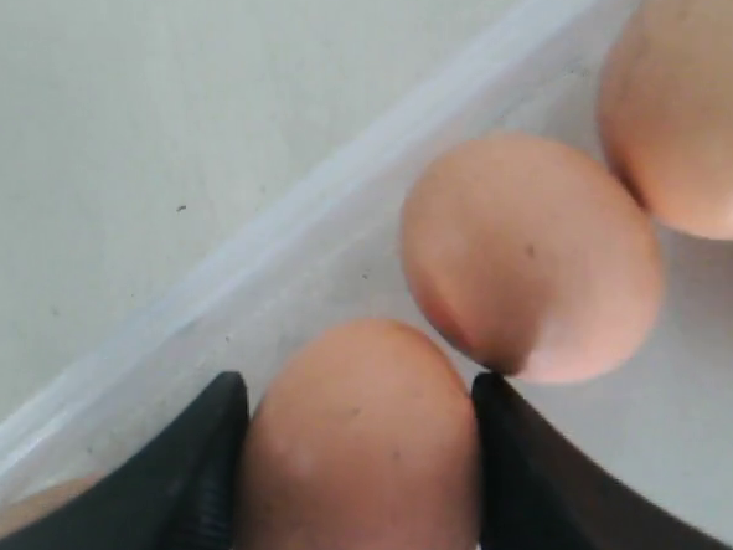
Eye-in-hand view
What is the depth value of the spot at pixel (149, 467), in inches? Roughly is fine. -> 3 in, roughly.
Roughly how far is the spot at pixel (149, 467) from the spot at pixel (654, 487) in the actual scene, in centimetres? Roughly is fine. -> Close to 12 cm.
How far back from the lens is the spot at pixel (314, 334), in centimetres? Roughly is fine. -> Roughly 15 cm.
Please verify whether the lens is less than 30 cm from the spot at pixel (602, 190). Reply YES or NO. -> YES
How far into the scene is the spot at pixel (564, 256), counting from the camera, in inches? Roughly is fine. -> Around 4 in.
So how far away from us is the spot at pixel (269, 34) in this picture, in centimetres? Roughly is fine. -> 15 cm from the camera.
